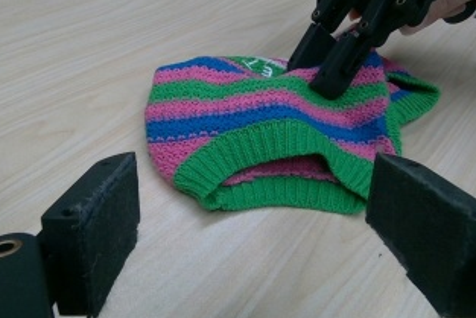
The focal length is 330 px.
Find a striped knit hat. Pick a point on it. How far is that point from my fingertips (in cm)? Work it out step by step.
Where the fingertips would meet: at (253, 174), depth ≈ 11.4 cm
Striped knit hat: at (259, 145), depth ≈ 18.5 cm
Ahead = object depth − fingertip depth = 18.5 − 11.4 = 7.1 cm
Right of the fingertips ≈ 0.9 cm
Down from the fingertips ≈ -1.1 cm
Distance = √(ahead² + right² + down²) = √(7.1² + 0.9² + (-1.1)²) = 7.2 cm
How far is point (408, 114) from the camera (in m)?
0.238
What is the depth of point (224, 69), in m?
0.234
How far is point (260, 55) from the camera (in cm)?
29.1
